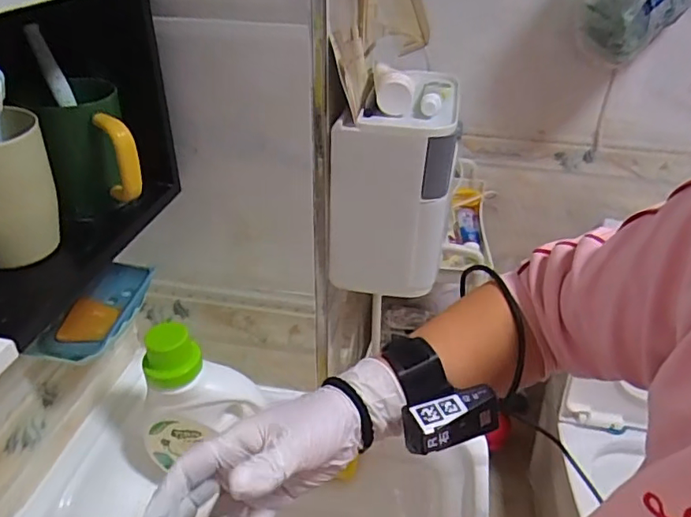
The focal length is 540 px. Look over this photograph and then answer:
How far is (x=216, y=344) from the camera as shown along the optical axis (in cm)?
73.1

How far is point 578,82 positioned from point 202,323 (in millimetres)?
1074

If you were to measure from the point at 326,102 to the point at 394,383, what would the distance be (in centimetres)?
29.2

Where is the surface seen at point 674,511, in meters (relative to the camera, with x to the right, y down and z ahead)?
(0.154, 0.118, 0.253)

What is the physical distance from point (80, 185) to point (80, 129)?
0.172ft

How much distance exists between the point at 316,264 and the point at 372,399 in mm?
278

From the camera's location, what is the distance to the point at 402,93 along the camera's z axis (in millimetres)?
557

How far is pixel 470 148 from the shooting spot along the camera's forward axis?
120.4 cm

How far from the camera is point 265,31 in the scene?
49.4cm

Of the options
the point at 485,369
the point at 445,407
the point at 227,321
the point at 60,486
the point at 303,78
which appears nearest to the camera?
the point at 445,407

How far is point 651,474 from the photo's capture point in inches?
10.55

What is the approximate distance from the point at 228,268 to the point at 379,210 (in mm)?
201

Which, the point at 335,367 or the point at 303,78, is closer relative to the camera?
the point at 303,78

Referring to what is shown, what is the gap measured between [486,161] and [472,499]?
29.95 inches

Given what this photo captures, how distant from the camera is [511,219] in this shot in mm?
1283

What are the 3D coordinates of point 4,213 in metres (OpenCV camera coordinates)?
(-0.245, -0.032, 0.390)

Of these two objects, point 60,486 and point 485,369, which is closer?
point 485,369

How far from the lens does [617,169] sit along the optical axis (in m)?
1.162

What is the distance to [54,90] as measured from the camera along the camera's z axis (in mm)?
483

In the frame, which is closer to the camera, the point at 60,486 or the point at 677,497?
the point at 677,497

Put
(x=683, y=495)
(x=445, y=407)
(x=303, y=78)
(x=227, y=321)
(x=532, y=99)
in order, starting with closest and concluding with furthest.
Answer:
(x=683, y=495)
(x=445, y=407)
(x=303, y=78)
(x=227, y=321)
(x=532, y=99)

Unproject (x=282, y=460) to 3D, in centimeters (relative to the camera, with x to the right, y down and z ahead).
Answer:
(-3.8, 12.4, 33.2)

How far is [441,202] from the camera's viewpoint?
1.921 feet
